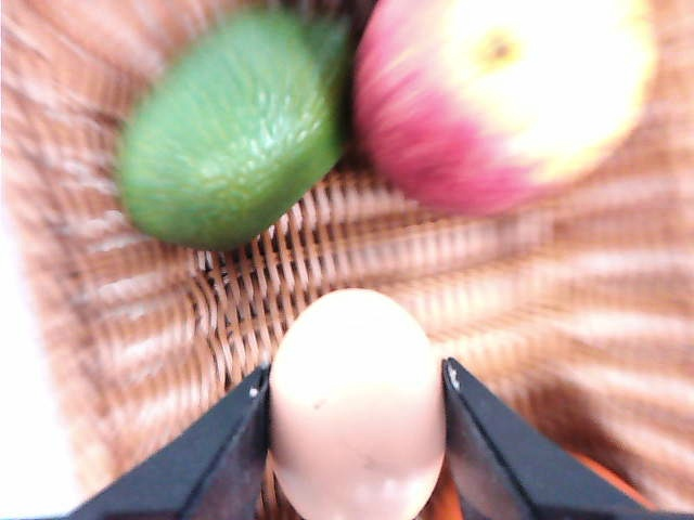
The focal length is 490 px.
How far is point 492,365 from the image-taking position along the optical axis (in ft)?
0.626

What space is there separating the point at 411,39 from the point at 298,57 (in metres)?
0.035

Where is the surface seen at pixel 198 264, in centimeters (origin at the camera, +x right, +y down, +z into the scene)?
(-6.2, 0.2, 18.8)

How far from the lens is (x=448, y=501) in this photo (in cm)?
16.7

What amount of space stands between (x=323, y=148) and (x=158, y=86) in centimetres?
4.9

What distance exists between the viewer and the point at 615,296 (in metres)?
0.164

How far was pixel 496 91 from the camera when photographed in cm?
11.5

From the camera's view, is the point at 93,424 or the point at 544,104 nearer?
the point at 544,104

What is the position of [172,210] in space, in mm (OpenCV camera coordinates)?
(-55, -14, 145)

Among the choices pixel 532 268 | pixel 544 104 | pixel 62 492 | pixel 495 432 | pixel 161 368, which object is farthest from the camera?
pixel 62 492

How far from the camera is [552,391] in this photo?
19.0cm

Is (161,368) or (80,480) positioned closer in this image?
(80,480)

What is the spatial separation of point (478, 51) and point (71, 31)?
0.123 metres

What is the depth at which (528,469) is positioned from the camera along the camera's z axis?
7.8 centimetres

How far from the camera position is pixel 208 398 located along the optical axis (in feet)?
0.595

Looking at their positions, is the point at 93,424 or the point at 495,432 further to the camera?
the point at 93,424

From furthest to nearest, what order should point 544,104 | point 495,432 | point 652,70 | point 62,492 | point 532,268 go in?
1. point 62,492
2. point 532,268
3. point 652,70
4. point 544,104
5. point 495,432

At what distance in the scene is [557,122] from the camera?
0.119 meters

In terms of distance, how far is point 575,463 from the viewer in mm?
80

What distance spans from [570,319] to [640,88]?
0.084 metres

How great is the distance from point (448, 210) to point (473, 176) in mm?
21

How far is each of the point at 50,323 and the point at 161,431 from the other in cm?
4.9

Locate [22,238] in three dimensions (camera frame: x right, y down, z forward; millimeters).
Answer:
(-96, -6, 140)
